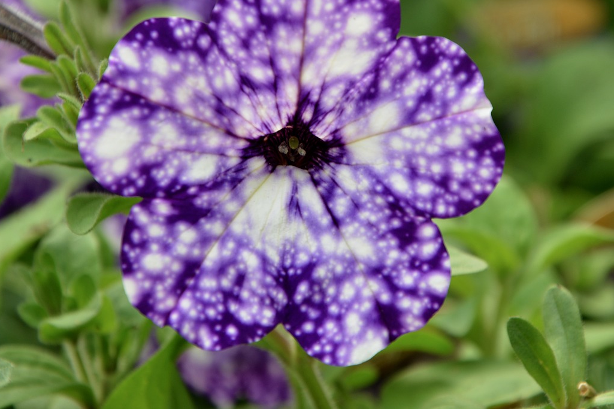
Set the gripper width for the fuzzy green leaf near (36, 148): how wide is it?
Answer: Close to 0.8cm.
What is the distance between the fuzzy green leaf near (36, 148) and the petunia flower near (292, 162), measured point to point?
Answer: It comes to 4.5cm.
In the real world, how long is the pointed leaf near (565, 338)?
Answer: About 2.1cm, I think.
